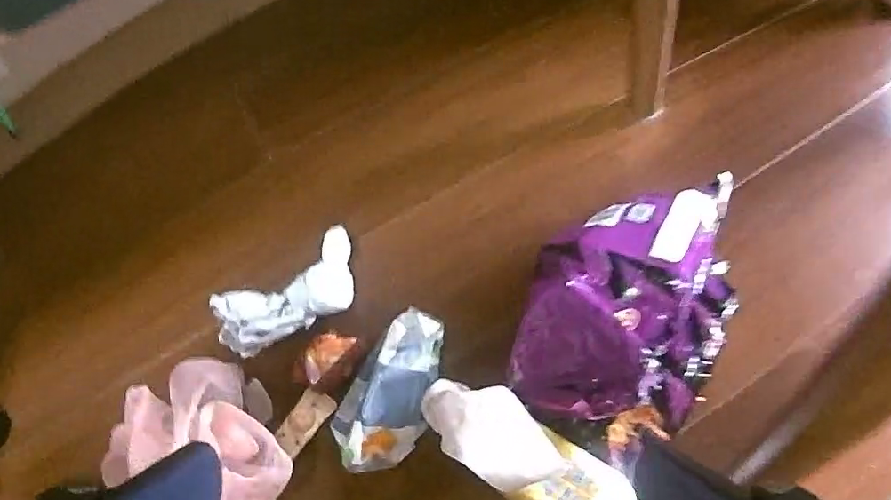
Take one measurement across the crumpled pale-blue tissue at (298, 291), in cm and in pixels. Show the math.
Actual size ≈ 12.2 cm
Opposite edges: (218, 337), (349, 262)
Size in the image = √((349 - 218)² + (337 - 262)²) = 151 px
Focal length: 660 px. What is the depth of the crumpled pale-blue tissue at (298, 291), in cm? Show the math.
Depth = focal length · actual size / size in the image = 660 · 12.2 / 151 = 53.3 cm
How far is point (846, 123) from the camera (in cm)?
52.5
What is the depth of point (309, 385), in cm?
48.0
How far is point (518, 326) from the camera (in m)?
0.50
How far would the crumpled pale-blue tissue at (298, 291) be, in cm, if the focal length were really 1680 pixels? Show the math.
Depth = focal length · actual size / size in the image = 1680 · 12.2 / 151 = 135.7 cm
